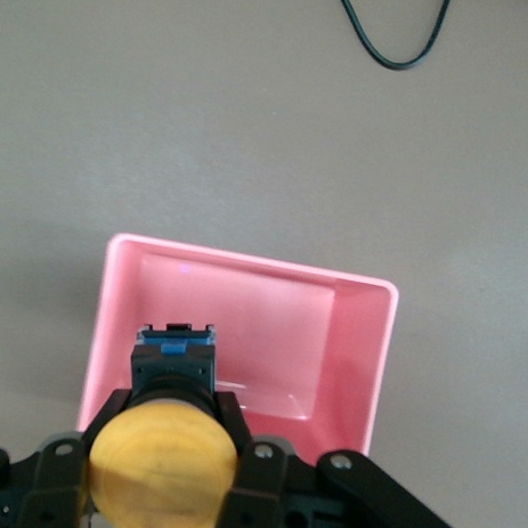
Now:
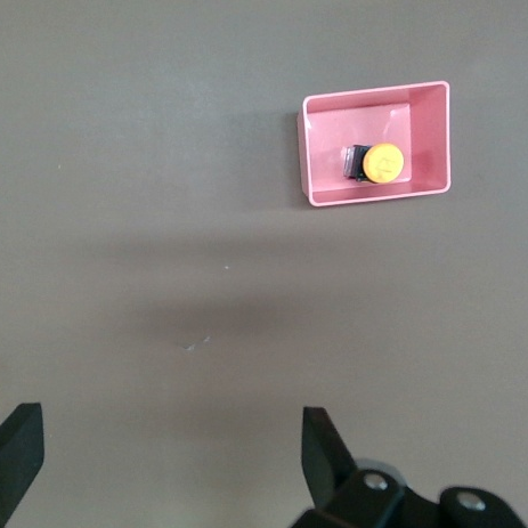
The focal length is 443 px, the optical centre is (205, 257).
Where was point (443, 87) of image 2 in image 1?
[387, 292]
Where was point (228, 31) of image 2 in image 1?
[65, 81]
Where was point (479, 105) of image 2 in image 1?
[448, 325]
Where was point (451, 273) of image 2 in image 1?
out of view
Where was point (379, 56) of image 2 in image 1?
[303, 197]
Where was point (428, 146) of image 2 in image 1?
[344, 379]
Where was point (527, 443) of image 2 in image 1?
out of view
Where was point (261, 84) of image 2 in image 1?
[95, 183]
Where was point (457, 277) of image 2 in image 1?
out of view
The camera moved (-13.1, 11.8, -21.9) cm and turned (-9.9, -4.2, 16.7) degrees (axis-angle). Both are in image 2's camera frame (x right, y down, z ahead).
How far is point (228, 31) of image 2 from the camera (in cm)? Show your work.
Match in image 1: (65, 81)
Lens distortion: small
Without the rotation = (65, 81) rotated by (9.9, 4.2, -16.7) degrees = (32, 40)
Shift in x = 32 − 228 = -196 px
Pixels from centre = 32 − 205 = -173 px
Depth = (focal length × move right − pixels from centre × move ahead) ÷ shift = (443 × (-13.1) − (-173) × (-21.9)) ÷ (-196) = (-5803.3 − 3788.7) ÷ (-196) = -9592 ÷ (-196) = 48.9 cm
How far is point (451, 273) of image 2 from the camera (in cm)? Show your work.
Match in image 1: out of view, so can't triangulate
Depth by eye ≈ 53.5 cm
